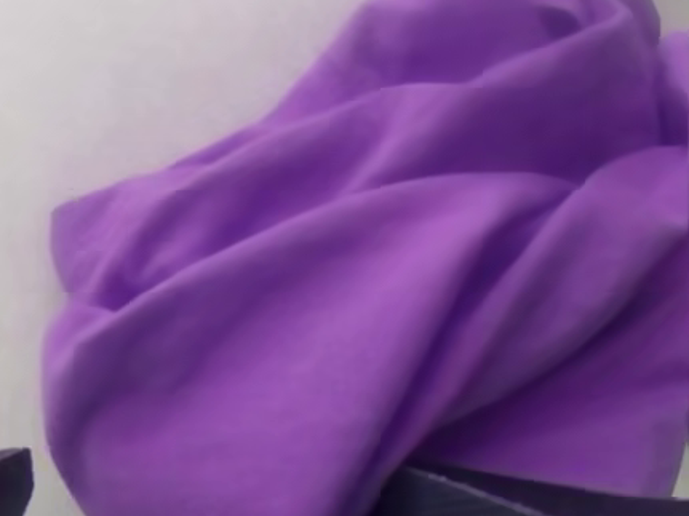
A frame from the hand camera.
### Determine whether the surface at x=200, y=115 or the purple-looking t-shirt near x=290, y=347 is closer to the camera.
The purple-looking t-shirt near x=290, y=347, I think.

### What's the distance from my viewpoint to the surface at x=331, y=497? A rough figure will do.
Somewhere near 8 cm.

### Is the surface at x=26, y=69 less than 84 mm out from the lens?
no

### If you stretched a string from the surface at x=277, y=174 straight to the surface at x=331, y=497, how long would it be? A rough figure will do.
approx 6 cm

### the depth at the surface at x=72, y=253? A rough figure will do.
About 11 cm from the camera.

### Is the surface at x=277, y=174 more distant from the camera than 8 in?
no

